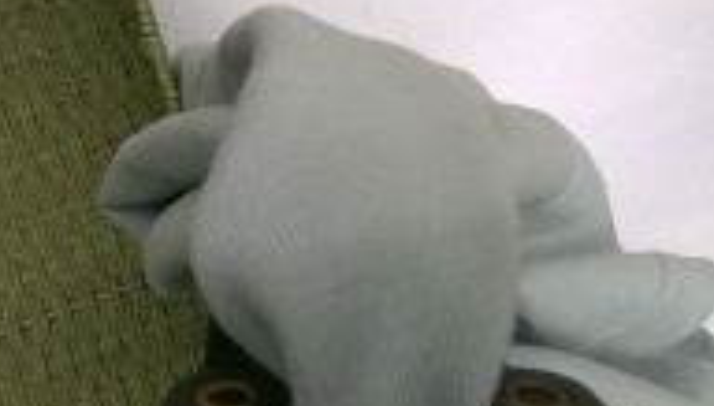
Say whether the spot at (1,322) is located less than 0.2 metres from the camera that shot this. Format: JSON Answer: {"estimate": false}
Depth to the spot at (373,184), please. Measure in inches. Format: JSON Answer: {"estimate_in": 3.2}
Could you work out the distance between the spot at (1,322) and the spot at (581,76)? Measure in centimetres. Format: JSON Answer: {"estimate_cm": 32.8}
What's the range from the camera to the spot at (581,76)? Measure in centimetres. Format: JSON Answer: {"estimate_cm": 45.3}
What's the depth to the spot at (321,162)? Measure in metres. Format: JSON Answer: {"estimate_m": 0.081}
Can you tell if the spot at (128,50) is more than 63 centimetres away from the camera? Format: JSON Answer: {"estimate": false}
